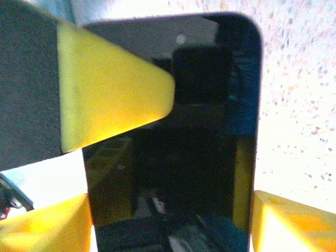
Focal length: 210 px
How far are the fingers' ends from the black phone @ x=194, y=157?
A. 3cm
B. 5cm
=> A
